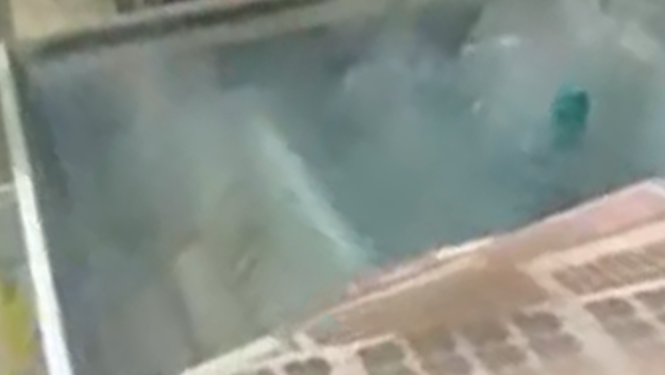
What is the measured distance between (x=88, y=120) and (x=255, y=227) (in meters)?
0.14

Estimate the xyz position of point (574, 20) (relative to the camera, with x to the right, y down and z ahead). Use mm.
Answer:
(190, -131, 1200)

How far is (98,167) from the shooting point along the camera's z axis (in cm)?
108.0

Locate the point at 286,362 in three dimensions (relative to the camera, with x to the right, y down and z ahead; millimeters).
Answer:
(-21, 79, 681)

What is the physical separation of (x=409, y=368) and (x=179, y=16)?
0.53 m

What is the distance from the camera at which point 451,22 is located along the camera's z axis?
1.16m

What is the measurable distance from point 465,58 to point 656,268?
15.77 inches

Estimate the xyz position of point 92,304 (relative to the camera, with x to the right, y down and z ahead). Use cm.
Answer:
(-12.4, 6.0, 77.4)

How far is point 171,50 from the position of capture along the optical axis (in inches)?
43.77

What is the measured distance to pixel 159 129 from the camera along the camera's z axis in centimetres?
109.5

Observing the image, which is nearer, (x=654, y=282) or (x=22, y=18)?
(x=654, y=282)

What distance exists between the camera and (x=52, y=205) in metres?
0.90

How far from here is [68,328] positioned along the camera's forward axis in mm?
740

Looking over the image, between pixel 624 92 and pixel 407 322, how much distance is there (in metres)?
0.27

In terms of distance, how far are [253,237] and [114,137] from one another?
124 mm

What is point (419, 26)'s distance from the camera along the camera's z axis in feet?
3.76

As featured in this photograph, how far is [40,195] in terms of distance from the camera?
88.7 centimetres

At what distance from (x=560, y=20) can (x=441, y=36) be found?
0.10 metres

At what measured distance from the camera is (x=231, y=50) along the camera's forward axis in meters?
1.12
